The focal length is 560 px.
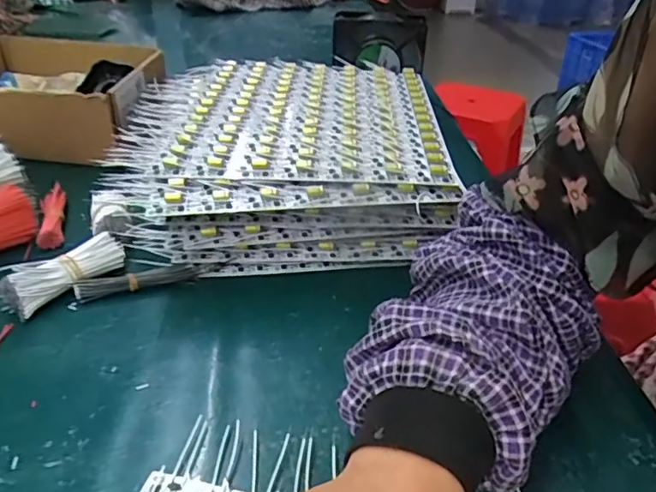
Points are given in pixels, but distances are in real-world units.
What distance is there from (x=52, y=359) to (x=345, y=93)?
37.3 centimetres

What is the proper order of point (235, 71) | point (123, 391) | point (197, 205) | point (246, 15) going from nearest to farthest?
point (123, 391)
point (197, 205)
point (235, 71)
point (246, 15)

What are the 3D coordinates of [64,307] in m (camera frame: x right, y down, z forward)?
(-0.195, 0.045, 0.414)

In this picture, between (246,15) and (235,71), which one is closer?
(235,71)

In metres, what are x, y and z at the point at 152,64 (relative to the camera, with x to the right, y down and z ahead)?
(-0.202, -0.208, 0.644)

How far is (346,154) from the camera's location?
0.448m

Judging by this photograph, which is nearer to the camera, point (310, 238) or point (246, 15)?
point (310, 238)

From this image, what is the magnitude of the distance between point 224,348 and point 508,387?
0.645 ft

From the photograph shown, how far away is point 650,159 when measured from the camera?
0.266m

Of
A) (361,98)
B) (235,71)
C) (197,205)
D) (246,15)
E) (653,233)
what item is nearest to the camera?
(653,233)

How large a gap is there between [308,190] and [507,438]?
9.17 inches

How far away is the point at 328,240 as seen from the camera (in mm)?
453

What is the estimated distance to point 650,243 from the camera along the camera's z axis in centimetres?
29.9

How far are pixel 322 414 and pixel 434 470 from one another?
4.59 inches

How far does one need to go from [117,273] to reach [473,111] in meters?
1.313

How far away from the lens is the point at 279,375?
360 millimetres

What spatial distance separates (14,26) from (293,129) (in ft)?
3.961

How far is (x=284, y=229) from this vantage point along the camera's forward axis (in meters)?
0.447

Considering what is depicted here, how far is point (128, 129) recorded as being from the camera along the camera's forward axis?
1.686 ft

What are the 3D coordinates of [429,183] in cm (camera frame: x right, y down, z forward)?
(7.8, -4.8, 43.2)

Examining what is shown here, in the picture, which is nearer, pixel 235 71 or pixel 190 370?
pixel 190 370

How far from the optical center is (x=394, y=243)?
1.525 feet

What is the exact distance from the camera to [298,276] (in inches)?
17.97
